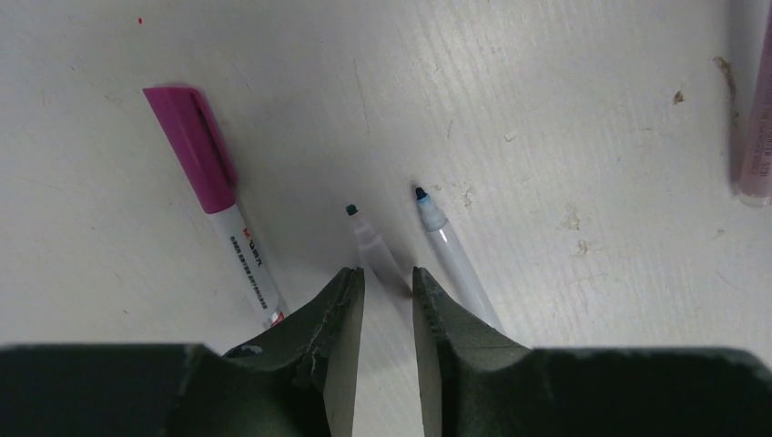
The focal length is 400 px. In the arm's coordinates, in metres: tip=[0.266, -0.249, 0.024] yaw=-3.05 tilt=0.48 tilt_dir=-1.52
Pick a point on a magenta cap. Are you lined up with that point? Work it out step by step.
Magenta cap: at (177, 104)
Where the gripper would land: (387, 265)
Error right in the image ≈ -0.063 m
Error up in the image ≈ 0.061 m
Image right, in the arm's axes = (cos(yaw), sin(yaw)) = (cos(-3.05), sin(-3.05)) = (-0.996, -0.091)
Image up, in the arm's axes = (-sin(yaw), cos(yaw)) = (0.091, -0.996)
Move = error right × image right + error up × image up = -0.063 × (-0.996, -0.091) + 0.061 × (0.091, -0.996) = (0.068, -0.055) m
Goal = tip + move = (0.266, -0.249) + (0.068, -0.055) = (0.334, -0.304) m
Distance to move = √(0.068² + (-0.055)²) = 0.087 m
Lined up (within 0.02 m)? 0.087 ≥ 0.02, so no
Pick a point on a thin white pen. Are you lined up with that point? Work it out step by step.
Thin white pen: at (449, 249)
Where the gripper would land: (387, 265)
Error right in the image ≈ 0.023 m
Error up in the image ≈ 0.008 m
Image right, in the arm's axes = (cos(yaw), sin(yaw)) = (cos(-3.05), sin(-3.05)) = (-0.996, -0.091)
Image up, in the arm's axes = (-sin(yaw), cos(yaw)) = (0.091, -0.996)
Move = error right × image right + error up × image up = 0.023 × (-0.996, -0.091) + 0.008 × (0.091, -0.996) = (-0.022, -0.010) m
Goal = tip + move = (0.266, -0.249) + (-0.022, -0.010) = (0.244, -0.259) m
Distance to move = √((-0.022)² + (-0.010)²) = 0.024 m
Lined up (within 0.02 m)? 0.024 ≥ 0.02, so no
